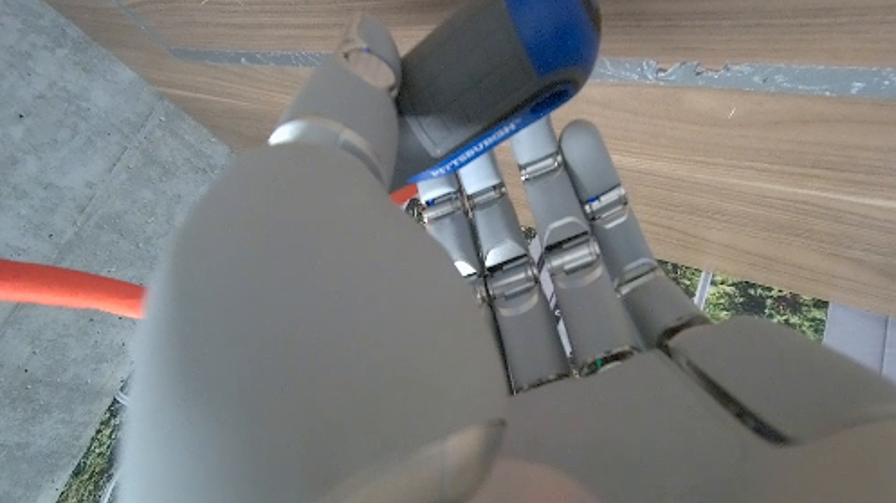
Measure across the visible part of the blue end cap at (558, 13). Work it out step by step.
Physical span ≈ 2.1 cm
Edges: (518, 30), (593, 0)
Span in the image = √((593 - 518)² + (30 - 0)²) = 81 px
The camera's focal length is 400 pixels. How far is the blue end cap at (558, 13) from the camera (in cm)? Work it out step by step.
Depth = focal length × physical span / span in the image = 400 × 2.1 / 81 = 10.4 cm
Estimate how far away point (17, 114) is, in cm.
60.2
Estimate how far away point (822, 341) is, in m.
0.41
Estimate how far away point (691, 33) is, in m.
0.23
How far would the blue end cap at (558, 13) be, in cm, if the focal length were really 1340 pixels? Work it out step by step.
Depth = focal length × physical span / span in the image = 1340 × 2.1 / 81 = 34.7 cm
